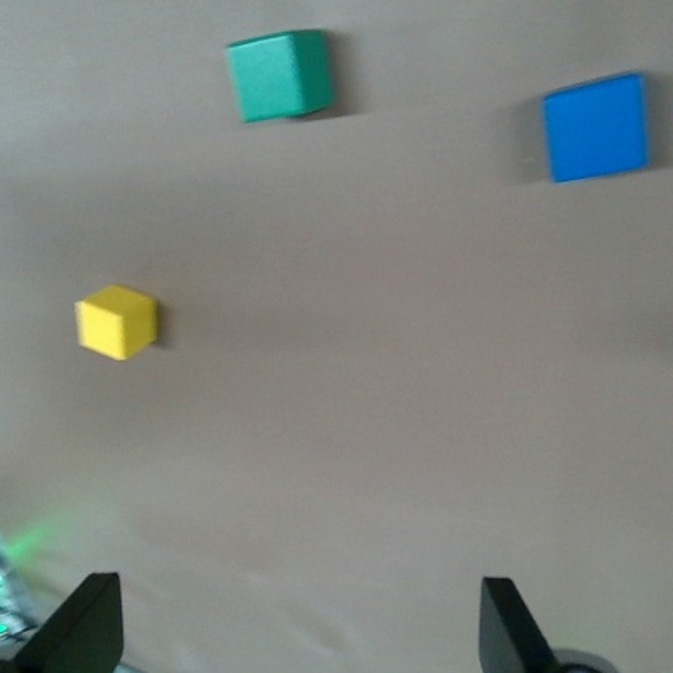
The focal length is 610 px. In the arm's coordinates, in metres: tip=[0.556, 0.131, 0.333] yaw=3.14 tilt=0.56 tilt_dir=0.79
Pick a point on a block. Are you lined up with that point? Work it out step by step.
Block: pixel (594, 120)
Going straight down, the gripper lands at: (516, 242)
Gap right in the picture ≈ 0.041 m
Gap up in the picture ≈ 0.088 m
Picture right, in the arm's axes = (cos(yaw), sin(yaw)) = (cos(3.14), sin(3.14)) = (-1.000, 0.002)
Picture up, in the arm's axes = (-sin(yaw), cos(yaw)) = (-0.002, -1.000)
Move = gap right × picture right + gap up × picture up = 0.041 × (-1.000, 0.002) + 0.088 × (-0.002, -1.000) = (-0.041, -0.088) m
Goal = tip + move = (0.556, 0.131) + (-0.041, -0.088) = (0.515, 0.043) m
Distance to move = √((-0.041)² + (-0.088)²) = 0.097 m
Lined up (within 0.02 m)? 0.097 ≥ 0.02, so no
